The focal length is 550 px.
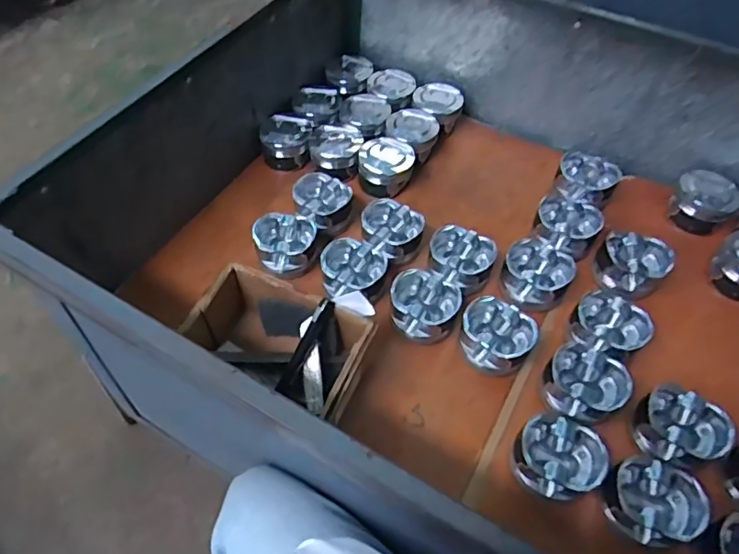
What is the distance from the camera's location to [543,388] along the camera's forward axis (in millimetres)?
657

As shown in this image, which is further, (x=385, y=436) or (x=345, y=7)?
(x=345, y=7)

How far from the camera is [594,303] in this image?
2.321 ft

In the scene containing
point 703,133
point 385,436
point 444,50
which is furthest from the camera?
point 444,50

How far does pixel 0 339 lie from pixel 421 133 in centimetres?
98.4

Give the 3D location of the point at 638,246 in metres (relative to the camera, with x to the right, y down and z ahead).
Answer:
(0.351, -0.040, 0.748)

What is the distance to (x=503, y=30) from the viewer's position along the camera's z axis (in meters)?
0.854

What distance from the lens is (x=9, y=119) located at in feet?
4.962

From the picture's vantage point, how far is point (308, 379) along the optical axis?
61.9 centimetres

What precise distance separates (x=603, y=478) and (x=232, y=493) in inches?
14.76

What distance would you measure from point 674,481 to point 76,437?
1.033 metres

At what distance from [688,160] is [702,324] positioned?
0.883 feet

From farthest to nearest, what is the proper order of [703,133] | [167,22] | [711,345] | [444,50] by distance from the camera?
[167,22] > [444,50] > [703,133] > [711,345]

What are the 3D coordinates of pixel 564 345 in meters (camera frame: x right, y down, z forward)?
(0.233, 0.083, 0.680)

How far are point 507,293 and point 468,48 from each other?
426 mm

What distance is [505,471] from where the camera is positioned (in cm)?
60.8

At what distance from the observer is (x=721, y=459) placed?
59.5 centimetres

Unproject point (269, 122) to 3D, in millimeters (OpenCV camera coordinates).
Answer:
(-162, -249, 867)

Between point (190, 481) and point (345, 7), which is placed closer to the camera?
point (345, 7)

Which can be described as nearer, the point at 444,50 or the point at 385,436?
the point at 385,436

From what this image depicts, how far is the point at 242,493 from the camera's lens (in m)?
0.552

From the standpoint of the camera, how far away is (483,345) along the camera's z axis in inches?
25.53

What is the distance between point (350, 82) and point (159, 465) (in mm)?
791
